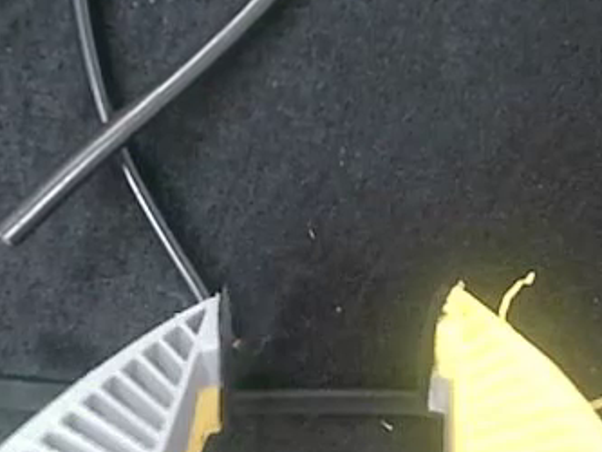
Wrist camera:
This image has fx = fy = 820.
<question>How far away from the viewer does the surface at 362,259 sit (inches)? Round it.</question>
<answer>6</answer>
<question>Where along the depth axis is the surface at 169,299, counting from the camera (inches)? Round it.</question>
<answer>6</answer>
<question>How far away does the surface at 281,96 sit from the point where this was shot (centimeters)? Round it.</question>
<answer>14</answer>
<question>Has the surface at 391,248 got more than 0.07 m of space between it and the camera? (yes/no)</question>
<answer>Yes.</answer>
